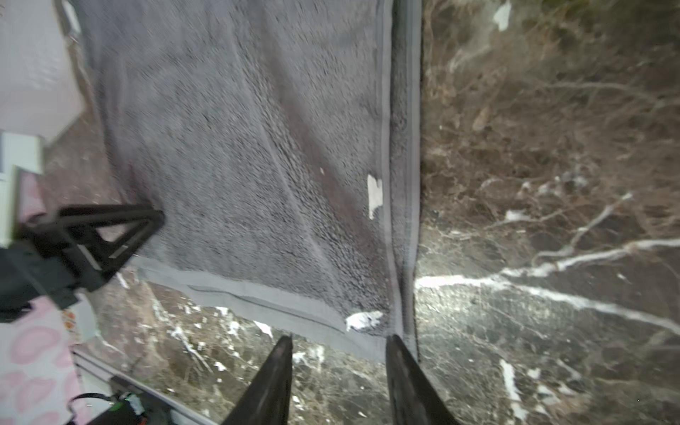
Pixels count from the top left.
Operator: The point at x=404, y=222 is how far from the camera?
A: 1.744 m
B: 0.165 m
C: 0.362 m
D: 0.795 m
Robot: B
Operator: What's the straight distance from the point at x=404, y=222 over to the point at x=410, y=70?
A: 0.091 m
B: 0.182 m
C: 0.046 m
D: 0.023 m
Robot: A
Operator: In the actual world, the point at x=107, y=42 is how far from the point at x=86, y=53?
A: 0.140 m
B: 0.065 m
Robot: B
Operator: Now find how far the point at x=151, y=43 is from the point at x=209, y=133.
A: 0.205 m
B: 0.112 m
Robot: B
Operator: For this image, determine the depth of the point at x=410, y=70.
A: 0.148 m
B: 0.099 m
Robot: A
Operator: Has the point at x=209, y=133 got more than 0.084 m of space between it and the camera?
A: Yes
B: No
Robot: A
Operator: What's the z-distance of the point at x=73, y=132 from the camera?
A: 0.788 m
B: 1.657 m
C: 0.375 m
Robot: C
